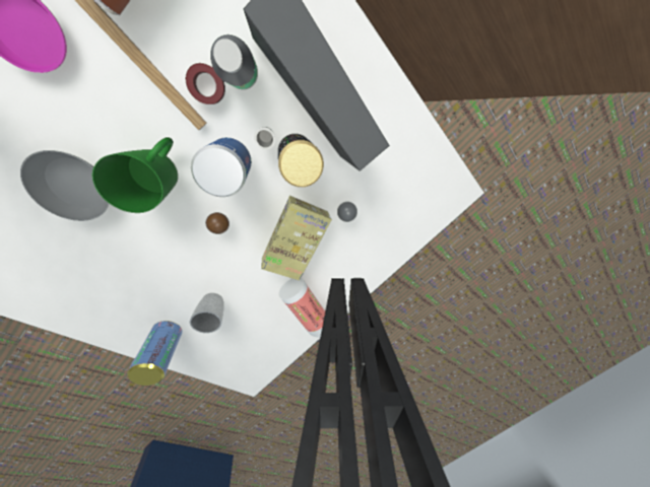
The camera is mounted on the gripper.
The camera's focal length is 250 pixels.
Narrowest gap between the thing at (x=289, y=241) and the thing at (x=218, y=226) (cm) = 9
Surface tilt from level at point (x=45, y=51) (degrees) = 0
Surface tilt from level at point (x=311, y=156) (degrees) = 0
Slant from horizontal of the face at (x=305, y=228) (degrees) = 0
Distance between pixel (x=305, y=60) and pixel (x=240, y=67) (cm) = 8
